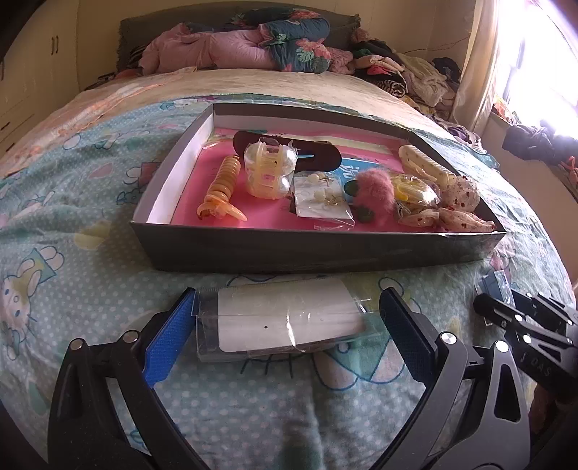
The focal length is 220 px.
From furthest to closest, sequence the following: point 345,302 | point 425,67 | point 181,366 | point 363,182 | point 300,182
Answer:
point 425,67
point 300,182
point 363,182
point 345,302
point 181,366

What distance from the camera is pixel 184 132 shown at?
0.573ft

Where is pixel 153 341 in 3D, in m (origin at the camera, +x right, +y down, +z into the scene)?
(-0.049, 0.041, 0.063)

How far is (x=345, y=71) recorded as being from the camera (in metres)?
1.282

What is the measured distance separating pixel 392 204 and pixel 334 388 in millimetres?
134

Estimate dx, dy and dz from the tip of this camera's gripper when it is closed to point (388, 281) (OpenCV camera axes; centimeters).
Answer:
(6.6, -0.1, 0.4)

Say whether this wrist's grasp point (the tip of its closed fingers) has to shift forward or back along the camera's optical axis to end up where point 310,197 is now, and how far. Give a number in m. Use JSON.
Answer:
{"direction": "forward", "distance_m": 0.037}

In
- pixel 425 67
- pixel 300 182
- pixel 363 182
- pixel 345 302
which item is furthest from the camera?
pixel 425 67

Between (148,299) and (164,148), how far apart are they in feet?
0.624

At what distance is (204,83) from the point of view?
20.71 inches

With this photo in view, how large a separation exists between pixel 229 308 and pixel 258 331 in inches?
0.69

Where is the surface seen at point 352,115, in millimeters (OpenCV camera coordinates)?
(91, -162, 277)

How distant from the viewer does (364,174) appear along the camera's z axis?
16.2 cm

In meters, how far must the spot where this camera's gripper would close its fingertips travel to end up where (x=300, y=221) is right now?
0.052

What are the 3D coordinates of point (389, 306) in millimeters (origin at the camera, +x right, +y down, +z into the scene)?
(49, 37, 97)

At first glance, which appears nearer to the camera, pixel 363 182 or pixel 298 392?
pixel 298 392

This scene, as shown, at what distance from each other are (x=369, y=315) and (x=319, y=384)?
5.0 cm

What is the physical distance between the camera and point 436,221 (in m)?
0.165

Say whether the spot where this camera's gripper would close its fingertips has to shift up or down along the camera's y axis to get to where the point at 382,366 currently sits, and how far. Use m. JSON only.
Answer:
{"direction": "down", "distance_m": 0.039}

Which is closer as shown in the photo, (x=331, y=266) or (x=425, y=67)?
(x=331, y=266)

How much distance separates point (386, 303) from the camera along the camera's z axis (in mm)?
99

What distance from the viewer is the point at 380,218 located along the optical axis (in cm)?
16.5

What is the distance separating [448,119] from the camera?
129.0cm

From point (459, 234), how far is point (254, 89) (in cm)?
54.2

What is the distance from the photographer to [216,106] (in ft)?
0.817

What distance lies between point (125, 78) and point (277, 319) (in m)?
1.771
